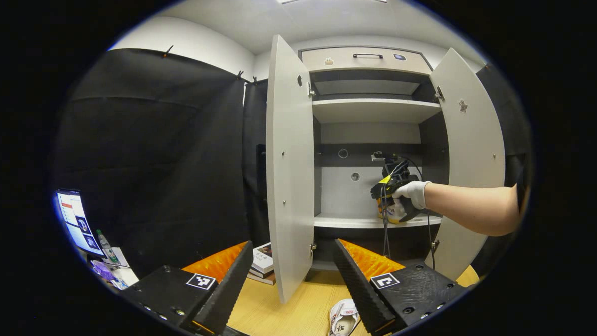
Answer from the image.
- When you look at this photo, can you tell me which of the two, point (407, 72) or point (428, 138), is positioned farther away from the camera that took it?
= point (428, 138)
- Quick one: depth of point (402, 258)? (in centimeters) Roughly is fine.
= 40
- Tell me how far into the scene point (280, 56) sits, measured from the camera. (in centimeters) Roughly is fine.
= 26
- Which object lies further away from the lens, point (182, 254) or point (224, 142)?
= point (224, 142)
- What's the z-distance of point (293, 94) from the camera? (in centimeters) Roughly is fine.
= 32
